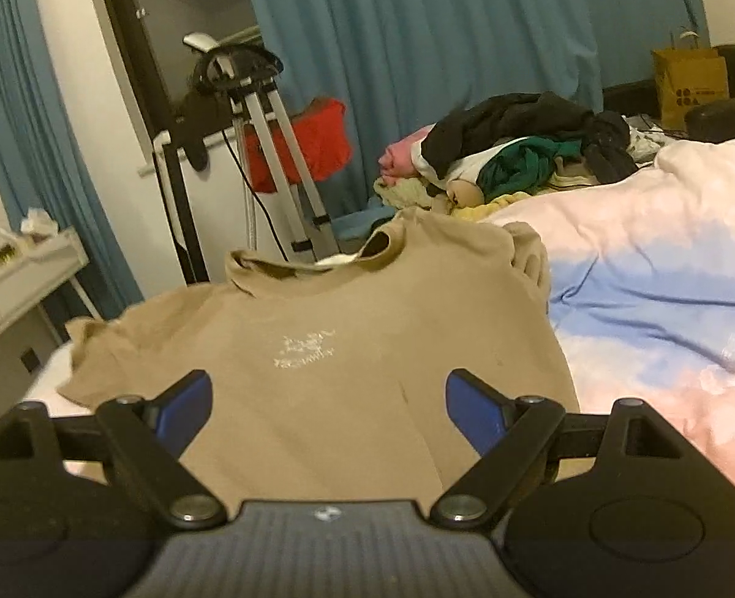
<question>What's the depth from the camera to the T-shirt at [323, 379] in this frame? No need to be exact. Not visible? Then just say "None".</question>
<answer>Roughly 0.4 meters</answer>
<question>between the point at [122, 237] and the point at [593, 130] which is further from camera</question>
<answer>The point at [122, 237]</answer>
